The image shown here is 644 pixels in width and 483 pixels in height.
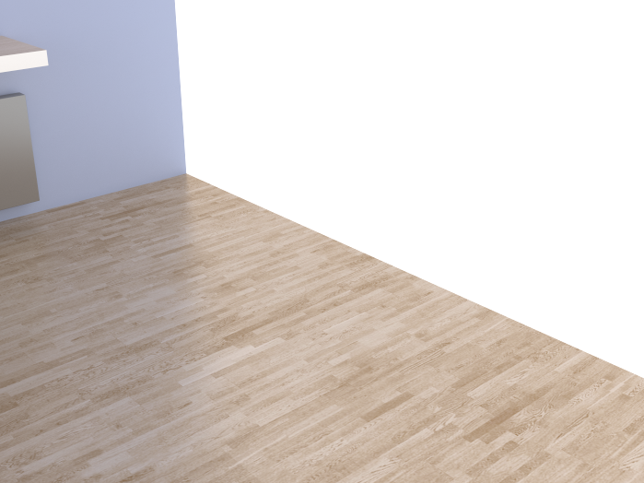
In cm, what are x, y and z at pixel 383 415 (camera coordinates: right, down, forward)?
(18, 50, 240)

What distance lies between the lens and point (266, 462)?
2.21 meters

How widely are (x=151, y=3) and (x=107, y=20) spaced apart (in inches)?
9.9

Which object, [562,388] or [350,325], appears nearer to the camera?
[562,388]

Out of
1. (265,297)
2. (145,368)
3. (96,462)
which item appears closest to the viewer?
(96,462)

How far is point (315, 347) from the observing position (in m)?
2.75

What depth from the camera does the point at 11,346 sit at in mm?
2750

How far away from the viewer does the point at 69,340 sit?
9.13ft

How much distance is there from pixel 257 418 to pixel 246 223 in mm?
1471

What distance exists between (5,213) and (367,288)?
178 centimetres

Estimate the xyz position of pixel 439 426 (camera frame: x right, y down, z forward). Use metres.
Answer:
(0.33, 0.52, 2.36)

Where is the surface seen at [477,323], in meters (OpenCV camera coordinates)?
(0.55, 0.28, 2.89)

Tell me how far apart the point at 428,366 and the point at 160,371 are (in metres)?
0.86

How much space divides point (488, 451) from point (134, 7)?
270 cm

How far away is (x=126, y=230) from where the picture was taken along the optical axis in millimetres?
3650

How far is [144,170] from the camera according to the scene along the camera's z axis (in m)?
4.19

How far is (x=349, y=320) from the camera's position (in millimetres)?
2911

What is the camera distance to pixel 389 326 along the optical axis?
287 cm

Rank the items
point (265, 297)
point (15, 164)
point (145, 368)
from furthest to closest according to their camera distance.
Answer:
point (15, 164) > point (265, 297) > point (145, 368)

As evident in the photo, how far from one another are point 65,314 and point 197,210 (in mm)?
1065

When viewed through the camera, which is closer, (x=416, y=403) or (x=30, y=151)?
(x=416, y=403)

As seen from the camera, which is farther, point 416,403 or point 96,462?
point 416,403

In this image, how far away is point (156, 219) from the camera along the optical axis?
377 cm
